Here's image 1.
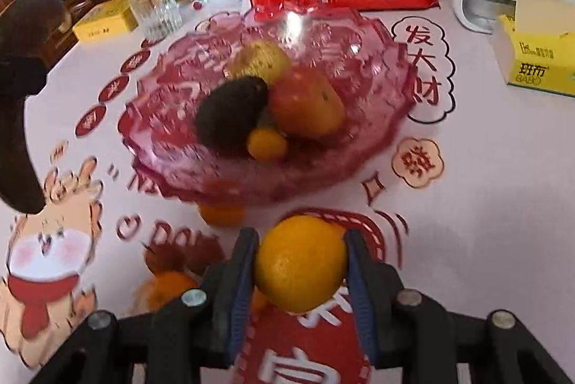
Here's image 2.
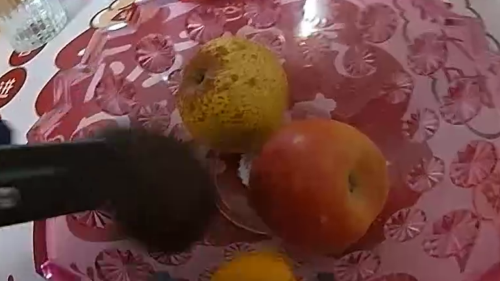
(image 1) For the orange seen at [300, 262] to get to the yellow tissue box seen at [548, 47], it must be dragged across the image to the right.
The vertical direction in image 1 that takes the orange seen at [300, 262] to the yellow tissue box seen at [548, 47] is up.
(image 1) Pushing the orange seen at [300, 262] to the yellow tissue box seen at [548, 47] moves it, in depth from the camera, farther
